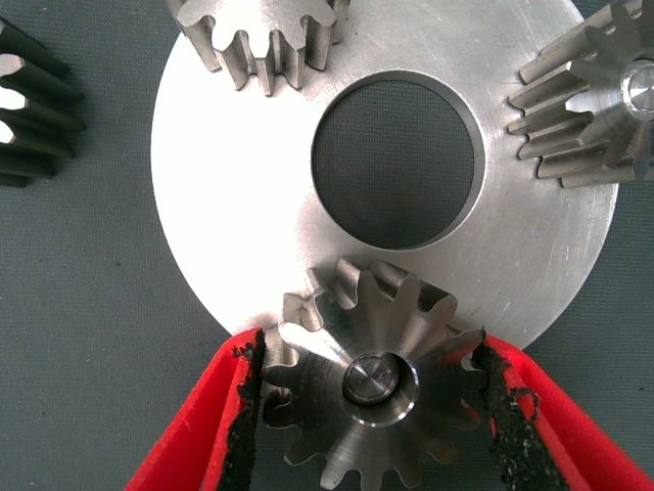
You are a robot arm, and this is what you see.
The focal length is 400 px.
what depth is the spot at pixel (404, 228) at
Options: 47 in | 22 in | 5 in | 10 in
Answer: 5 in
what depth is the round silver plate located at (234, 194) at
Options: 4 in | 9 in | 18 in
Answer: 4 in
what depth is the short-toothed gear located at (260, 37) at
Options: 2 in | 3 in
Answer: 3 in
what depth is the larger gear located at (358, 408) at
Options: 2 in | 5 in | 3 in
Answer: 3 in
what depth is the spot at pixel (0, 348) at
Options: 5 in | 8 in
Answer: 5 in
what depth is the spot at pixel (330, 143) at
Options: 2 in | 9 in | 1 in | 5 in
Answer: 5 in
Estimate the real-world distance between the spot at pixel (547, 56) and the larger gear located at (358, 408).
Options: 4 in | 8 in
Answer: 4 in
